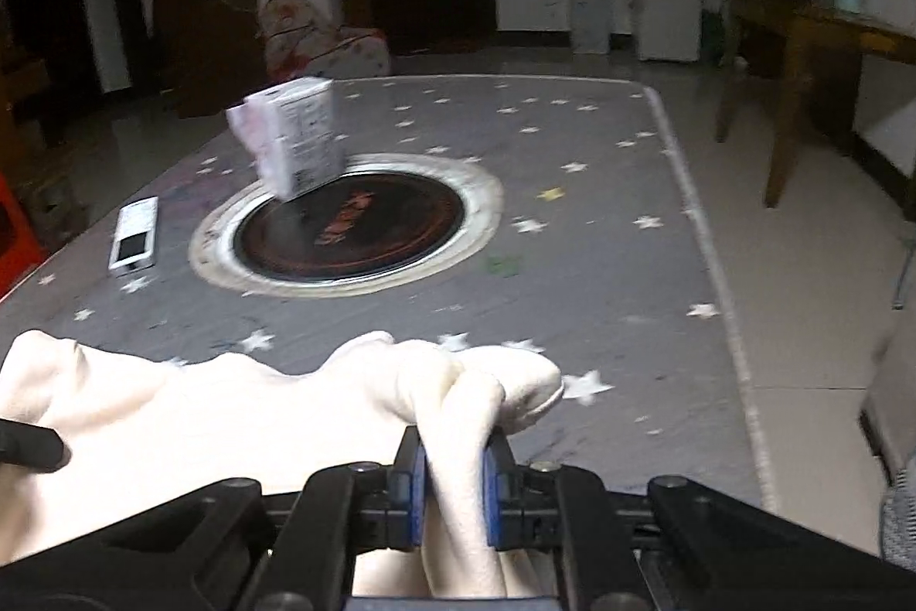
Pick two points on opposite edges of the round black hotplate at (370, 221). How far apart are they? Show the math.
Actual span ≈ 23.3 cm
Edges: (236, 255), (460, 199)
Apparent span = √((460 − 236)² + (255 − 199)²) = 231 px
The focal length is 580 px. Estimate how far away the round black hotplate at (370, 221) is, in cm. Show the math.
Depth = focal length × actual span / apparent span = 580 × 23.3 / 231 = 58.5 cm
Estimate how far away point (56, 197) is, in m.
1.95
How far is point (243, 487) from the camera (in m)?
0.09
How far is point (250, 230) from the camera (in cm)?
56.9
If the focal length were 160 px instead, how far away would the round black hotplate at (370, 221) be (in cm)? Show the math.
Depth = focal length × actual span / apparent span = 160 × 23.3 / 231 = 16.1 cm
